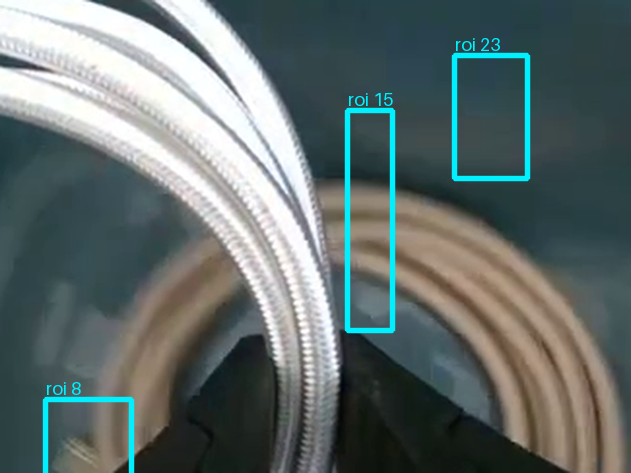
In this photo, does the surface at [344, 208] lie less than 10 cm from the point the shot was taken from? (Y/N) N
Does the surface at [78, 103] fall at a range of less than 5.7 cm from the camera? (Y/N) N
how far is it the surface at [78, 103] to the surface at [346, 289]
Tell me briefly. About 12.6 cm, straight-line.
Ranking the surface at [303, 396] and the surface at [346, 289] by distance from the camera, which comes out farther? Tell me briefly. The surface at [346, 289] is further.
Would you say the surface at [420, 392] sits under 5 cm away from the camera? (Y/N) N
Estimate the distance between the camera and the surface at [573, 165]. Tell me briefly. About 17.7 cm.
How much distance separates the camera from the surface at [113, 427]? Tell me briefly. Looks like 18.0 cm.
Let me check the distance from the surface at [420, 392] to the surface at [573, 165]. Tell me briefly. I get 11.6 cm.
